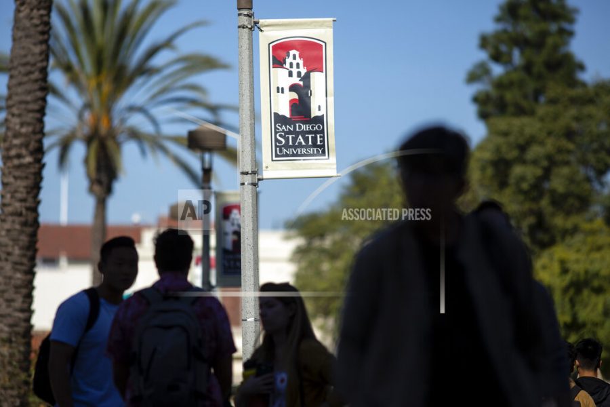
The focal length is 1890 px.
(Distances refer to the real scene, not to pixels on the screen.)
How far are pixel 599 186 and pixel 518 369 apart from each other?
6603 cm

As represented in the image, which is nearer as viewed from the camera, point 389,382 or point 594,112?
point 389,382

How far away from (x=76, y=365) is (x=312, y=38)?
3674 mm

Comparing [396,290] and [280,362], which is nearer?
[396,290]

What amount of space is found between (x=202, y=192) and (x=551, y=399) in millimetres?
7758

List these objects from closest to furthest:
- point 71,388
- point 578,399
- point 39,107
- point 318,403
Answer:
1. point 318,403
2. point 71,388
3. point 578,399
4. point 39,107

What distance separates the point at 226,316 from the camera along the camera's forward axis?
7727mm

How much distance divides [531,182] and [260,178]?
186 ft

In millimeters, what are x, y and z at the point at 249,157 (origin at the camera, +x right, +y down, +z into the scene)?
(-352, -292, 11883)

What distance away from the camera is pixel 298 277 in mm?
73437

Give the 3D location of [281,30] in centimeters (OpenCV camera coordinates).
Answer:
(-15, -112, 1230)

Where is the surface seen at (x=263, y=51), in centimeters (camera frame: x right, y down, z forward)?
(-27, -99, 1226)

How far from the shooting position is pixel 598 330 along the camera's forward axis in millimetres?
51375

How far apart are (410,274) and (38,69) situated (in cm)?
1746

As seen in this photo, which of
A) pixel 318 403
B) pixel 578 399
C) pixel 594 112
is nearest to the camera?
pixel 318 403

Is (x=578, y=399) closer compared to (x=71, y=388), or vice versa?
(x=71, y=388)

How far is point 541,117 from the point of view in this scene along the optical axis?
73062mm

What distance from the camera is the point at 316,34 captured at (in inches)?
477

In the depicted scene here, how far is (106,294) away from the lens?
9375mm

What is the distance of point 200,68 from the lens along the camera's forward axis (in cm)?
3781

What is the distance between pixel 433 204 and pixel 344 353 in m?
0.45

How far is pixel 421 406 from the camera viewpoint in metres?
4.68

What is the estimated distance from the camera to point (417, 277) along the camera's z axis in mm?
4770
